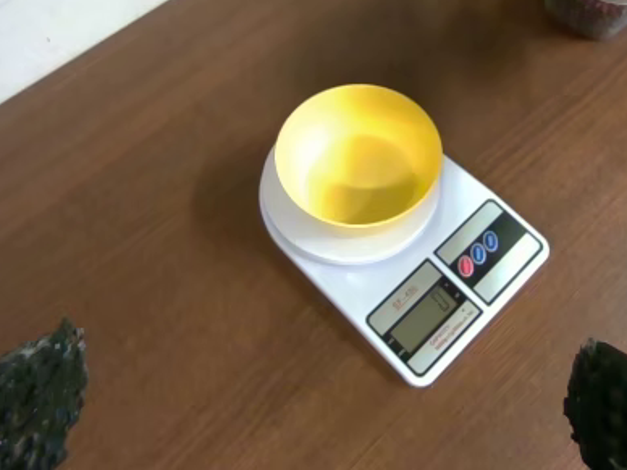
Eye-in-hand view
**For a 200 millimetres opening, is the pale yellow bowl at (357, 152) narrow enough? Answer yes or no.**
yes

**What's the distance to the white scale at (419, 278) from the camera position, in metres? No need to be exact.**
roughly 0.39 metres

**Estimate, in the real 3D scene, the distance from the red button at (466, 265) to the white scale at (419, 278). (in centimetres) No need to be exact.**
roughly 4 centimetres

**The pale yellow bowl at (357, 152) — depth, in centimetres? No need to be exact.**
roughly 43 centimetres

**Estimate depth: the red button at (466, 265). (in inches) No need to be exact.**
roughly 16 inches

